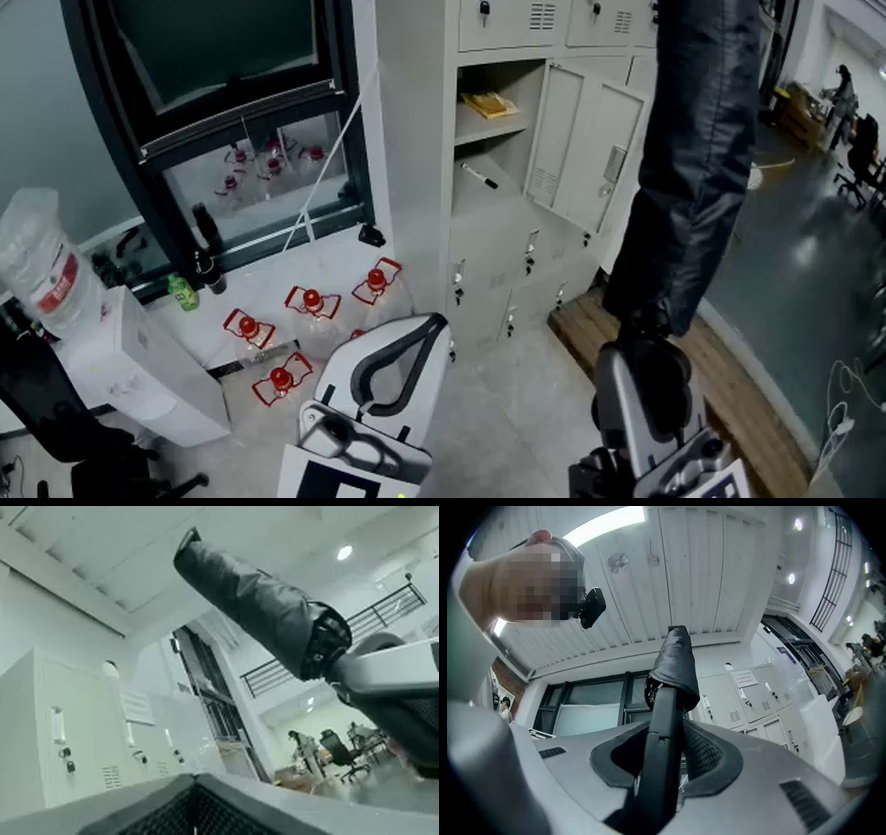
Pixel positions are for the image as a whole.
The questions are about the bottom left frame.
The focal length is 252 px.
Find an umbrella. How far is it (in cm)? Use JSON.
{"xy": [263, 600], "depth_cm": 21.5}
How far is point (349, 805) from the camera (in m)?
0.063
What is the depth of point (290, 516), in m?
1.839
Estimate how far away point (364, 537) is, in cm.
527.1
